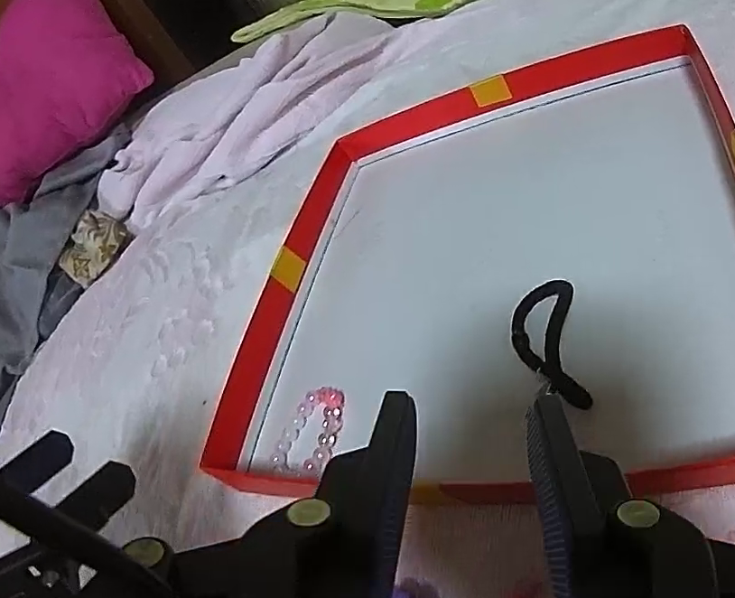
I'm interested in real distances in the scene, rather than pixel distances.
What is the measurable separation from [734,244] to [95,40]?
3.063 feet

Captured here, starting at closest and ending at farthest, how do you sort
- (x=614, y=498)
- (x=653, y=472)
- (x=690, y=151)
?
1. (x=614, y=498)
2. (x=653, y=472)
3. (x=690, y=151)

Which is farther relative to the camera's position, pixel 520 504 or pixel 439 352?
pixel 439 352

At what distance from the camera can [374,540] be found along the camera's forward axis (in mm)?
78

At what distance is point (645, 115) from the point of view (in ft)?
0.901

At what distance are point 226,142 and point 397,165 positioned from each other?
12.41 inches

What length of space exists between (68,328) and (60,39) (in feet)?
1.592

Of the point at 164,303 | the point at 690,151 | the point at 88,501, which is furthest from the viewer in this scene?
the point at 164,303

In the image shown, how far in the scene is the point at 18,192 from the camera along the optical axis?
2.679 feet

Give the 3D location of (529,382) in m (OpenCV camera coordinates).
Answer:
(0.066, 0.035, 0.220)

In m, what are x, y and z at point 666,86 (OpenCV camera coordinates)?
(0.175, -0.127, 0.278)

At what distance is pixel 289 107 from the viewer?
59.5 centimetres

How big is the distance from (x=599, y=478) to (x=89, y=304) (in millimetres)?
698

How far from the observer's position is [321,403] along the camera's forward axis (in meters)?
0.282

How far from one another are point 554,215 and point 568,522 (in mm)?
217

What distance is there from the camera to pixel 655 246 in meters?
0.222

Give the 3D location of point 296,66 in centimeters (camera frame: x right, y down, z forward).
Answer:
(-8.8, -26.2, 59.4)

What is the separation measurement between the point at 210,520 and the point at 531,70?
1.109 ft

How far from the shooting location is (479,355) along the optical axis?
243 millimetres

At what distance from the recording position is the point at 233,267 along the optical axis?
450mm

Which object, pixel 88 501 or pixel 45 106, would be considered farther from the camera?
pixel 45 106

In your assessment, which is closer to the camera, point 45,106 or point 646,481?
point 646,481

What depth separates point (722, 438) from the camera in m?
0.159
